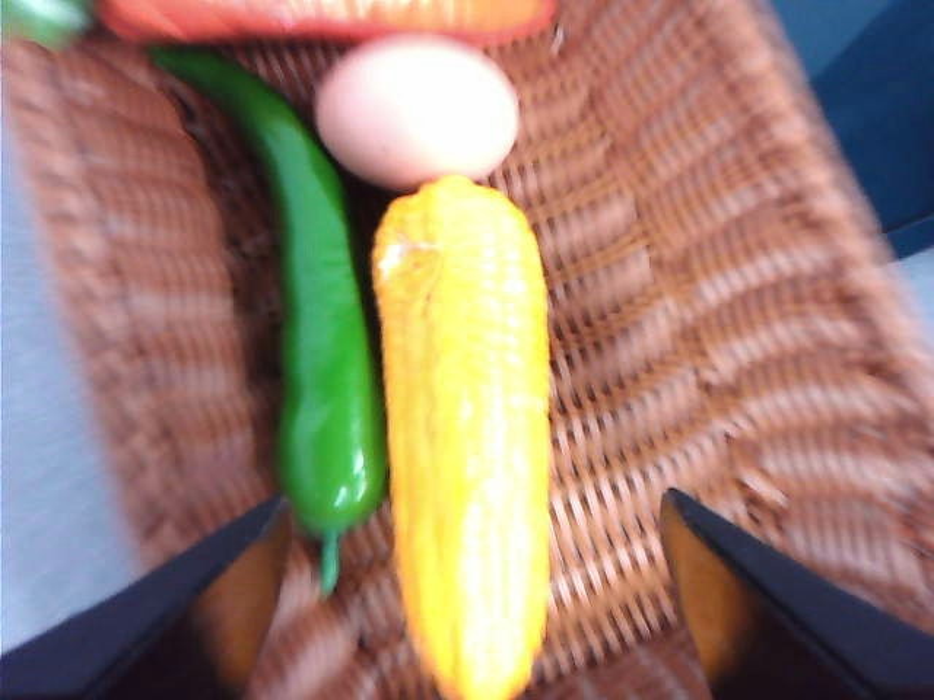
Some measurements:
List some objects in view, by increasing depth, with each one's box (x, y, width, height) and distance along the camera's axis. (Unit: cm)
1. yellow corn cob: [374, 176, 176, 524], 17.7 cm
2. green chili pepper: [152, 48, 235, 547], 18.2 cm
3. pink egg: [315, 35, 203, 156], 19.9 cm
4. brown wicker basket: [4, 0, 930, 699], 21.5 cm

